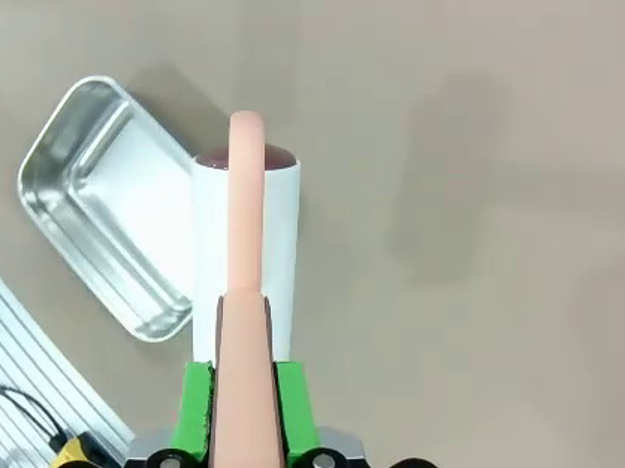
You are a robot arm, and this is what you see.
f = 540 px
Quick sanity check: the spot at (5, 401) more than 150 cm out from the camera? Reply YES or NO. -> NO.
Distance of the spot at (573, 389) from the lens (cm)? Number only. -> 37.6
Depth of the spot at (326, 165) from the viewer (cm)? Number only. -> 39.6
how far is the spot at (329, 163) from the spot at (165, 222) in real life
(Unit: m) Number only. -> 0.142
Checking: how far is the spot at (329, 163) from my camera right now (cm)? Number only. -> 39.6
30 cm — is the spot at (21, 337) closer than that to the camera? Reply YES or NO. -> NO.
